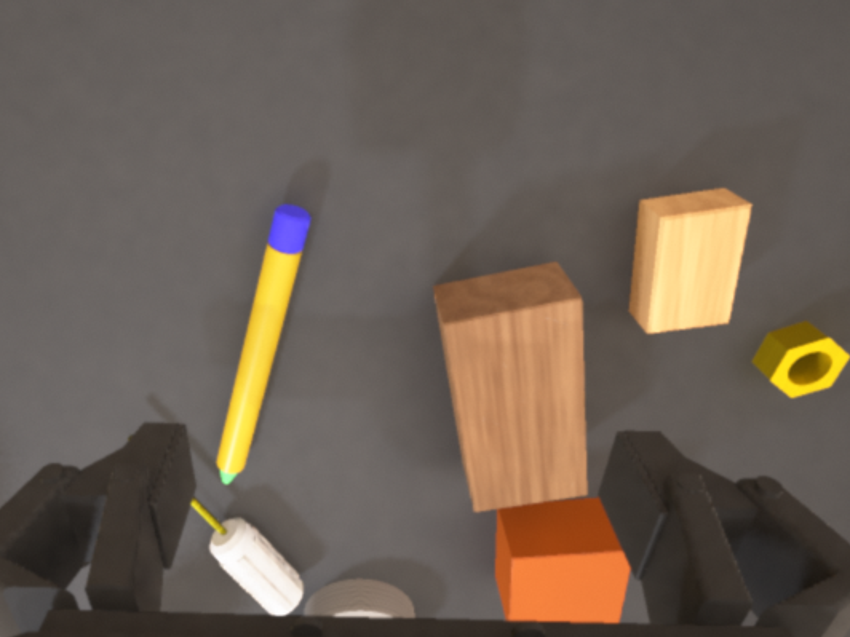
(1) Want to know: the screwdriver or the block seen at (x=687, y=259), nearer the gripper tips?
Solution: block
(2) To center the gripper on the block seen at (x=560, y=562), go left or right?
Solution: right
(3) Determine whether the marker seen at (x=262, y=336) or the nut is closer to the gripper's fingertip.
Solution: marker
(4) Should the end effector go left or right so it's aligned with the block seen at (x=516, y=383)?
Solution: right
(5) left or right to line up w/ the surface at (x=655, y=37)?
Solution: right
